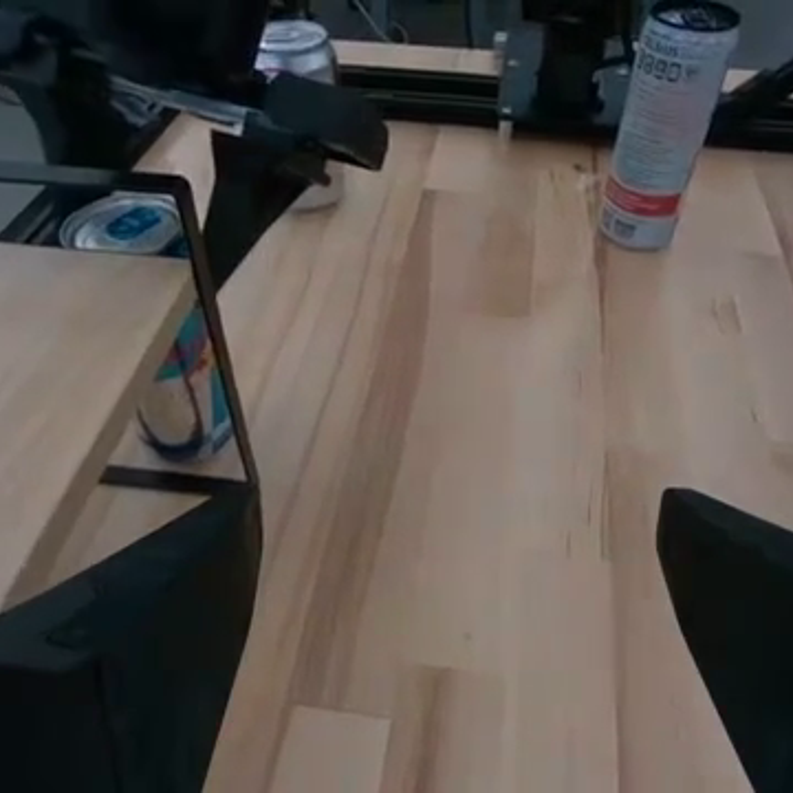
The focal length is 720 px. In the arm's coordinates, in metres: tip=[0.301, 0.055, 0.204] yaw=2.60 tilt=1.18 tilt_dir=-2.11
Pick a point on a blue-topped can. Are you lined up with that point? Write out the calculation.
Blue-topped can: at (128, 223)
Going straight down, the gripper lands: below the picture
Offset right in the picture ≈ -0.120 m
Offset up in the picture ≈ 0.182 m
Picture right, in the arm's axes = (cos(yaw), sin(yaw)) = (cos(2.60), sin(2.60)) = (-0.857, 0.516)
Picture up, in the arm's axes = (-sin(yaw), cos(yaw)) = (-0.516, -0.857)
Move = offset right × picture right + offset up × picture up = -0.120 × (-0.857, 0.516) + 0.182 × (-0.516, -0.857) = (0.009, -0.218) m
Goal = tip + move = (0.301, 0.055) + (0.009, -0.218) = (0.310, -0.163) m
Length of the move = √(0.009² + (-0.218)²) = 0.218 m
Lined up (within 0.02 m)? 0.218 ≥ 0.02, so no
